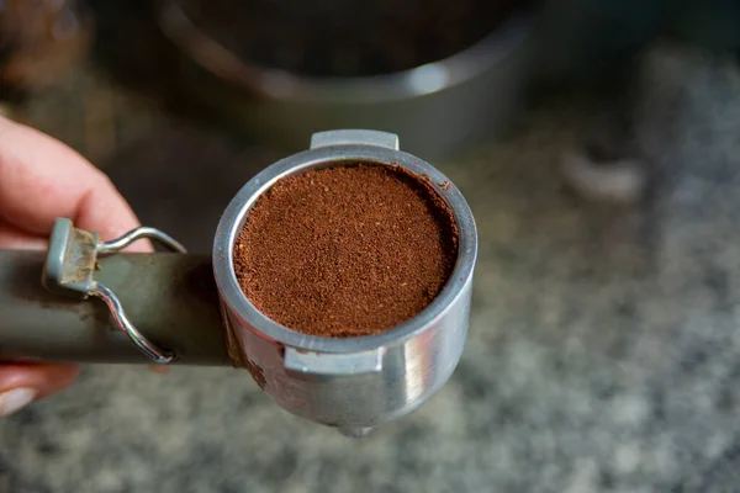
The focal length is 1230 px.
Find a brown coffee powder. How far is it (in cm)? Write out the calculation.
Position in the image: (345, 250)
Edges: (234, 268), (456, 231)
Apparent size = √((456 − 234)² + (268 − 231)²) = 225 px
Real size ≈ 5.6 cm
Depth = focal length × real size ÷ apparent size = 1230 × 5.6 ÷ 225 = 30.6 cm
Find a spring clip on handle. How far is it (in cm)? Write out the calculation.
Position in the image: (83, 268)
Edges: (53, 227), (174, 356)
Apparent size = √((174 − 53)² + (356 − 227)²) = 177 px
Real size ≈ 4.7 cm
Depth = focal length × real size ÷ apparent size = 1230 × 4.7 ÷ 177 = 32.7 cm
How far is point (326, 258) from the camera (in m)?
0.31
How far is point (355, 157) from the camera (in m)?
0.32
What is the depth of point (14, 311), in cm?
33.3
